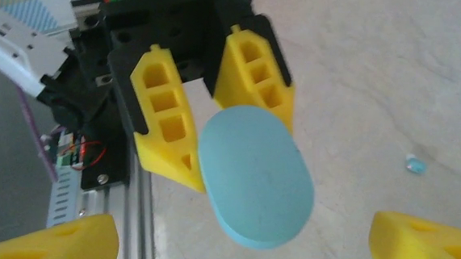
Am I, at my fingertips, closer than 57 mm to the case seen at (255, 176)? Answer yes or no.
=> Yes
